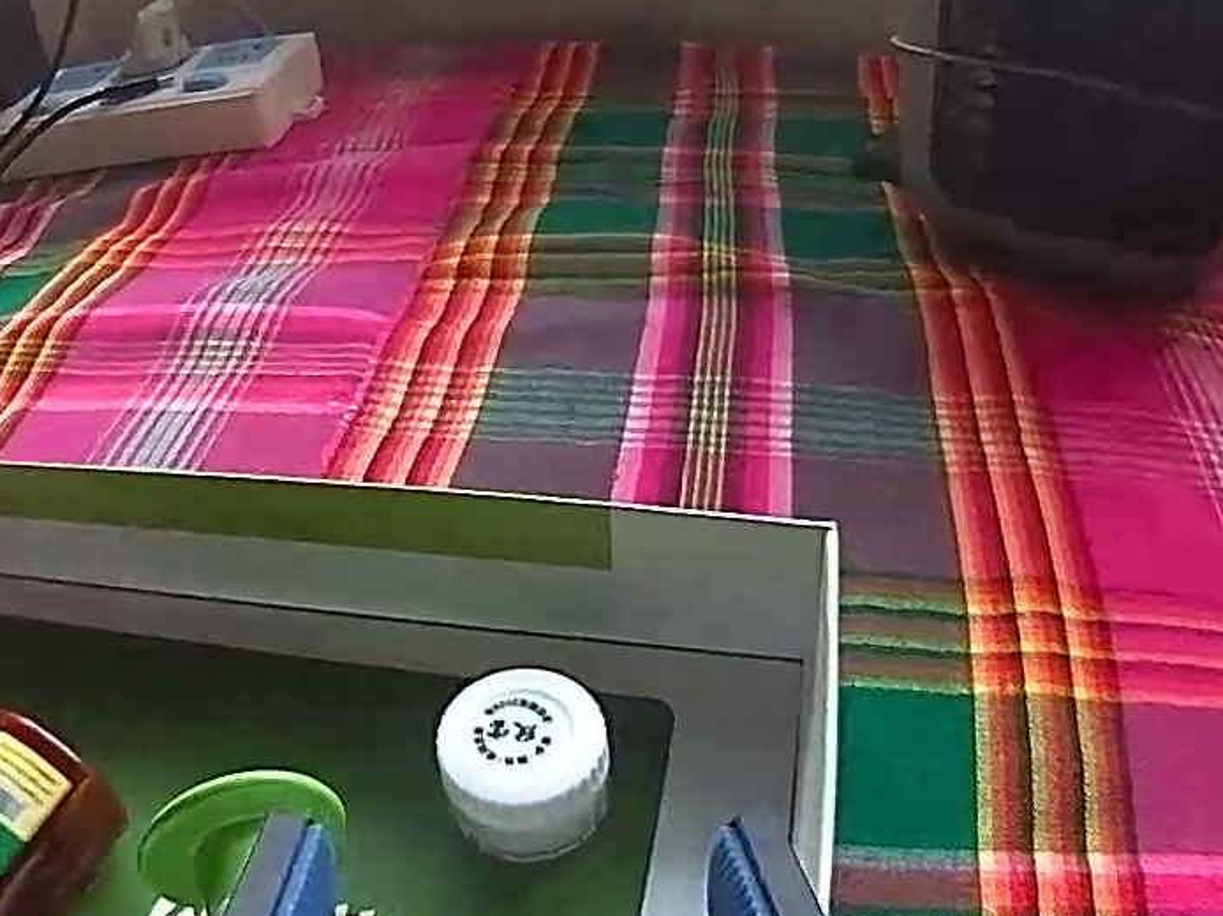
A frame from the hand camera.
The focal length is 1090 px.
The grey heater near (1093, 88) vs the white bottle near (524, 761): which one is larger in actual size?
the grey heater
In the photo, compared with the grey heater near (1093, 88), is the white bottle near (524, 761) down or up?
down
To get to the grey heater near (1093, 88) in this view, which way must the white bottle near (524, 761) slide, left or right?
right
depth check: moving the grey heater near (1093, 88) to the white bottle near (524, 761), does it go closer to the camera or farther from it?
closer
